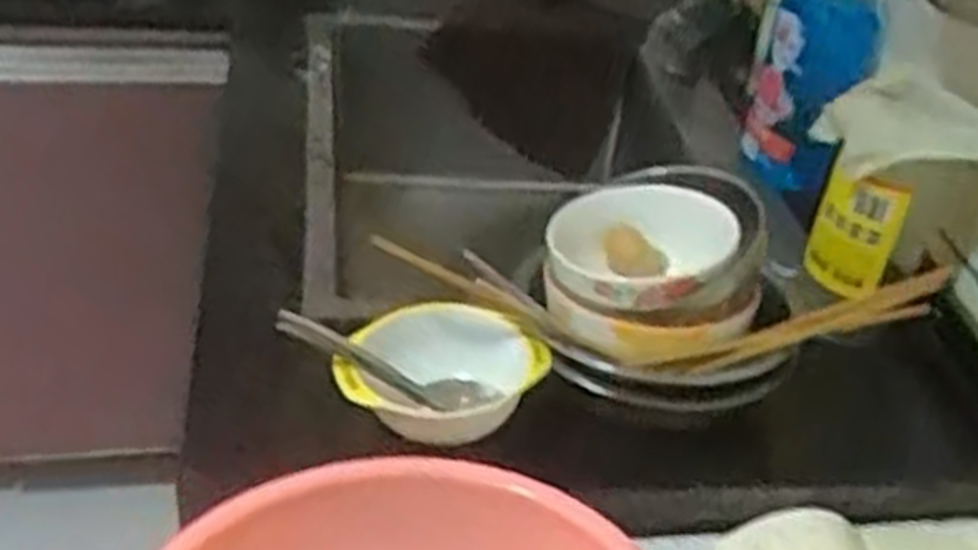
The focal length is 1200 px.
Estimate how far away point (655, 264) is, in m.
0.805
